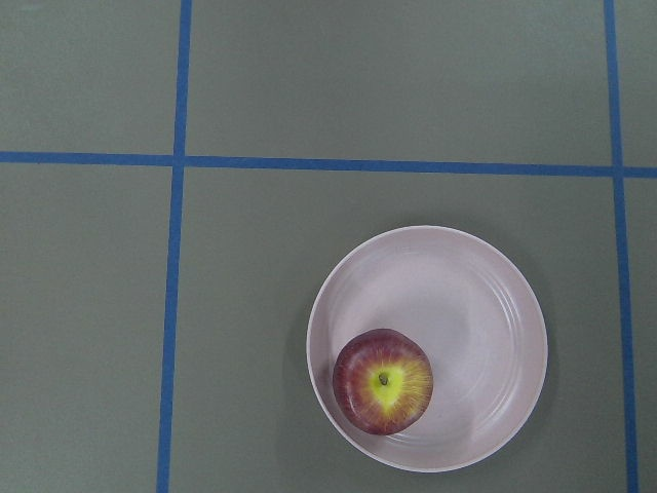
Query: How far into the scene is the plate at pixel (451,308), counting from the camera, in centimetres? Don't guess: give "skip" if it isn't shown.
Result: 41.8 cm
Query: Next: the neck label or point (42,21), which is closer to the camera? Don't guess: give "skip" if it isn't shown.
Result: skip
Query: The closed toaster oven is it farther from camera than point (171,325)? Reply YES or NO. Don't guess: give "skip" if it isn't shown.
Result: skip
Query: Estimate the true distance between point (175,79) and the apple at pixel (382,382). Use centimetres. Don't guess: give "skip" if it isn't shown.
Result: 32.3 cm
Query: Tell me how far into the scene point (14,353) sits, measured from the camera. Use centimetres.
Result: 40.8 cm
